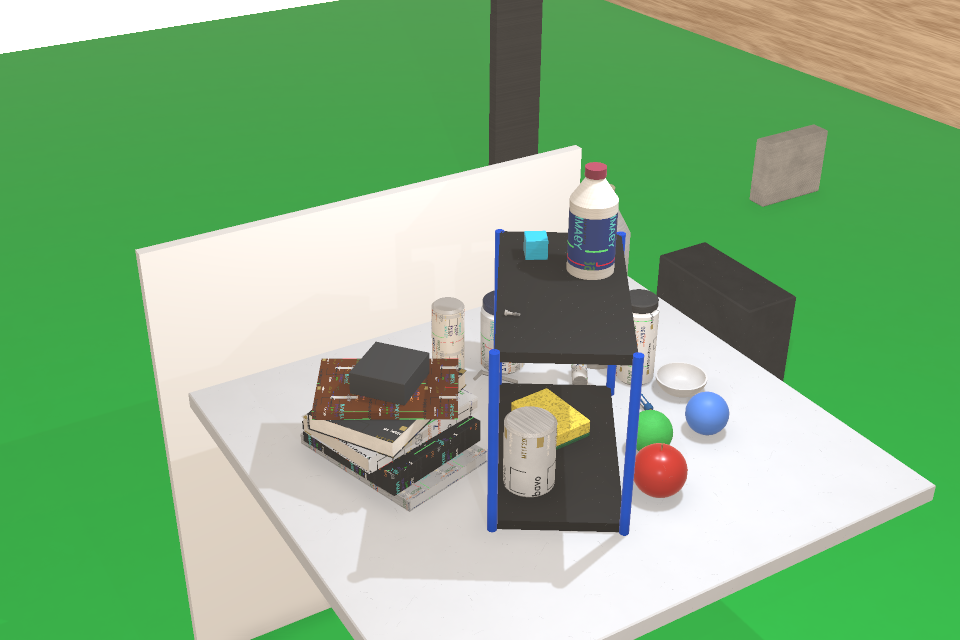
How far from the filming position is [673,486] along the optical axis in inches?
68.39

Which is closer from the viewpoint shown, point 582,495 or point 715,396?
point 582,495

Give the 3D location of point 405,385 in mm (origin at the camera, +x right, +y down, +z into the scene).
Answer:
(-104, 92, 1739)

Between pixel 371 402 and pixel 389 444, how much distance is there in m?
0.08

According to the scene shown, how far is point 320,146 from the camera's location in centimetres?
471.4

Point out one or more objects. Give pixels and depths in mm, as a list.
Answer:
- cube [535,245]: 1768 mm
- can [448,329]: 1973 mm

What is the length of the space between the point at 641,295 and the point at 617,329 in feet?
1.21

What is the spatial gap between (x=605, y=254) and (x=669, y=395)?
1.240 feet

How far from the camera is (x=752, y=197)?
14.112 feet

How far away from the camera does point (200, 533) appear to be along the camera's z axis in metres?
2.32

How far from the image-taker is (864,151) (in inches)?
185.13

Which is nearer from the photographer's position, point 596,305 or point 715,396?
point 596,305

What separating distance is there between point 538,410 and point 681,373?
0.39 metres

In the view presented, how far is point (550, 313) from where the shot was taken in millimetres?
1650

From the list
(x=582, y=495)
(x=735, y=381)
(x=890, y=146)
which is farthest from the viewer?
(x=890, y=146)

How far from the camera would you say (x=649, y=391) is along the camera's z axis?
2008mm

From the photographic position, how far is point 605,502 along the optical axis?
5.706 ft

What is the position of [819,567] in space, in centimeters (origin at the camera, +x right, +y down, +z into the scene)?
(73.9, 53.9, 270.0)
